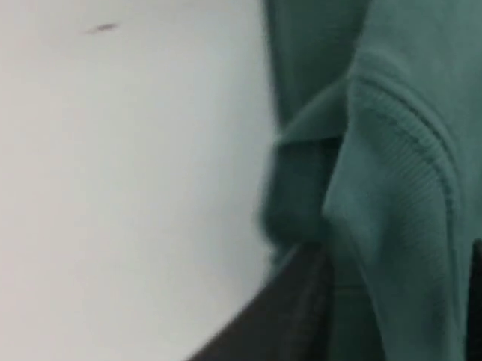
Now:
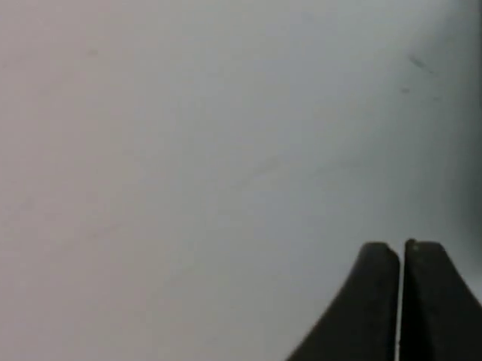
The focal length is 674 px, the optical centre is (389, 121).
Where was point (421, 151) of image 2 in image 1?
out of view
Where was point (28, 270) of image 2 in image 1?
out of view
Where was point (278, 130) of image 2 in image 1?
out of view
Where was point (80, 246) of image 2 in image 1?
out of view
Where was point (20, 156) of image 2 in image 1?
out of view
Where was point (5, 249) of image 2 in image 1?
out of view
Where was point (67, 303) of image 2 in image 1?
out of view
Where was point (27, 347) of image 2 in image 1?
out of view
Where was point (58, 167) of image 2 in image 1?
out of view
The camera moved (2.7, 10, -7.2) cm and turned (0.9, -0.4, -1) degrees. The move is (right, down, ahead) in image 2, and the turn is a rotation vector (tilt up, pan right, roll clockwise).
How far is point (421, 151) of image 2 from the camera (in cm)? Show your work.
In image 1: out of view, so can't triangulate
Depth ~ 28.4 cm
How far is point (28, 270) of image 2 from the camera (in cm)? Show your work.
In image 1: out of view, so can't triangulate
Depth ~ 26.1 cm
